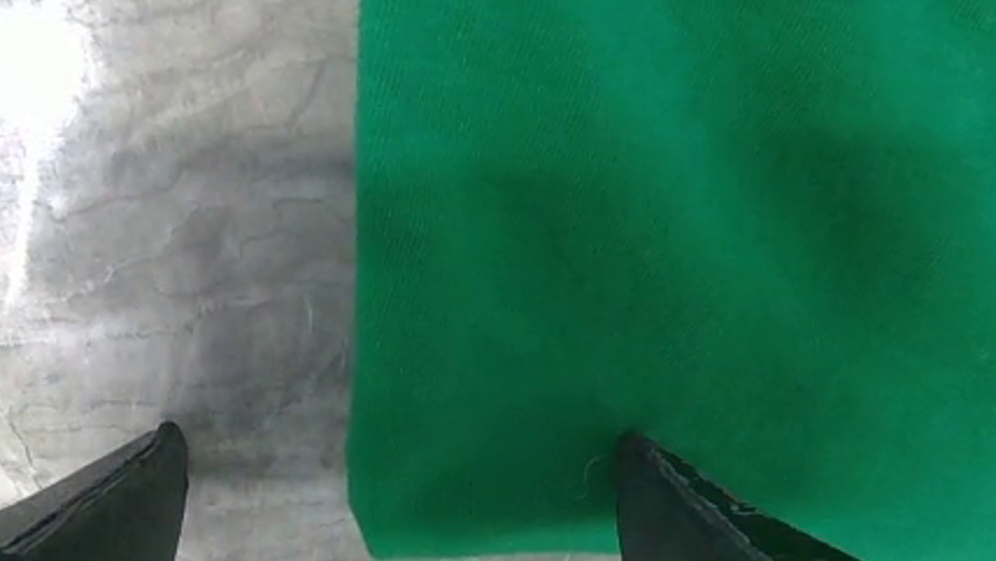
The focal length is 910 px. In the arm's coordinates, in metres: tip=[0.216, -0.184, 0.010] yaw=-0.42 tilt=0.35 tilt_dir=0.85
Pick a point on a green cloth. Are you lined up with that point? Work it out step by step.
Green cloth: at (771, 87)
Where the gripper would land: (398, 451)
Offset right in the picture ≈ 0.048 m
Offset up in the picture ≈ 0.061 m
Picture right, in the arm's axes = (cos(yaw), sin(yaw)) = (cos(-0.42), sin(-0.42)) = (0.913, -0.408)
Picture up, in the arm's axes = (-sin(yaw), cos(yaw)) = (0.408, 0.913)
Move = offset right × picture right + offset up × picture up = 0.048 × (0.913, -0.408) + 0.061 × (0.408, 0.913) = (0.069, 0.036) m
Target = tip + move = (0.216, -0.184) + (0.069, 0.036) = (0.285, -0.148) m
Distance to move = √(0.069² + 0.036²) = 0.078 m
Lined up (within 0.02 m)? 0.078 ≥ 0.02, so no
